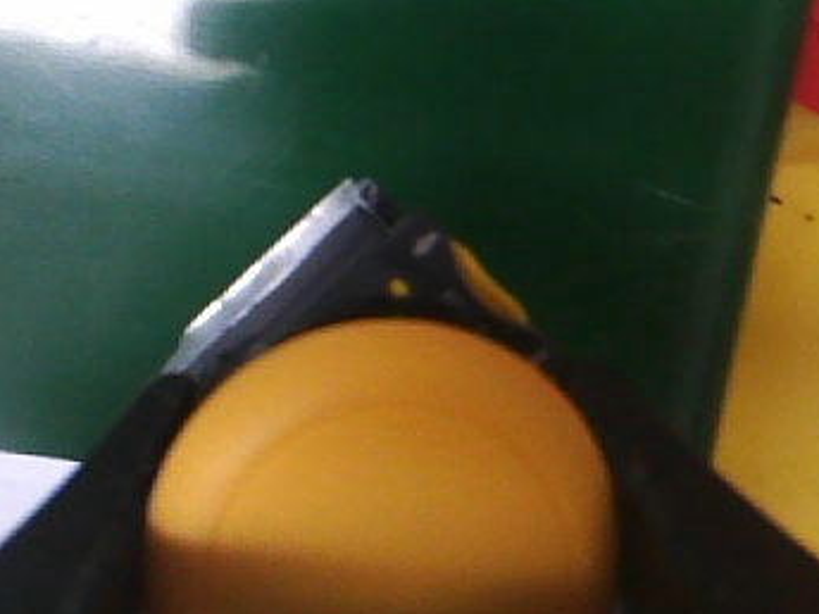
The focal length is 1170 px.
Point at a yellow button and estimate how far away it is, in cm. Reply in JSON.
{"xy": [382, 536], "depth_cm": 8.5}
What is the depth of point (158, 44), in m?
0.217
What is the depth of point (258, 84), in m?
0.220
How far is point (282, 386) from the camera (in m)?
0.092
